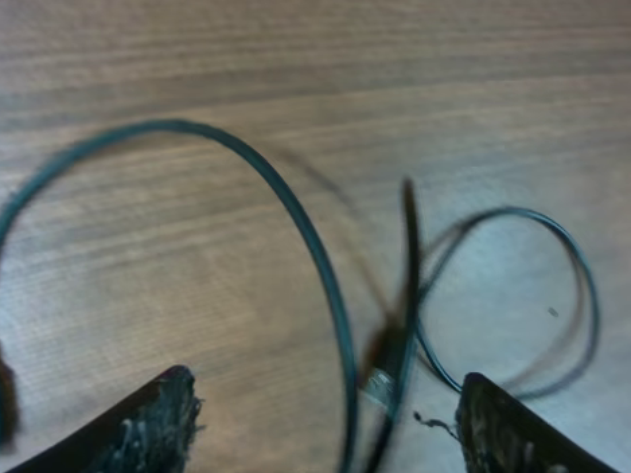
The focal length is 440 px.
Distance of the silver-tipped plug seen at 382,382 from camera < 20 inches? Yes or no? Yes
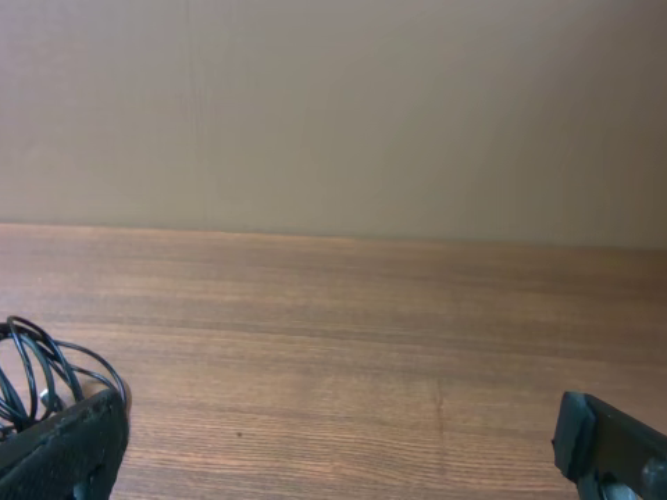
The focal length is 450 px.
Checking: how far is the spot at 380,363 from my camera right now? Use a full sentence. From the lens, the spot at 380,363 is about 15.6 inches away.
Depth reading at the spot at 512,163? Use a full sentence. Along the camera's viewing axis, the spot at 512,163 is 22.9 inches out.
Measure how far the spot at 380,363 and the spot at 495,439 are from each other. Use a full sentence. The distance separating the spot at 380,363 and the spot at 495,439 is roughly 4.5 inches.
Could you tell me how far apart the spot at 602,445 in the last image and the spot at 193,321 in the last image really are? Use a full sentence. A string stretched from the spot at 602,445 in the last image to the spot at 193,321 in the last image would measure 16.3 inches.
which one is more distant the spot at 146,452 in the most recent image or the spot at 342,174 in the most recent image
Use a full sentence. Of the spot at 146,452 in the most recent image and the spot at 342,174 in the most recent image, the one with the larger depth is the spot at 342,174 in the most recent image.
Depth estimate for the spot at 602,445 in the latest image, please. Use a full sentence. The spot at 602,445 in the latest image has a depth from the camera of 3.2 inches.
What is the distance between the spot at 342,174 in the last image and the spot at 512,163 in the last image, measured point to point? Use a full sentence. Between the spot at 342,174 in the last image and the spot at 512,163 in the last image, the distance is 8.8 inches.
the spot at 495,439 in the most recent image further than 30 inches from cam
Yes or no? No
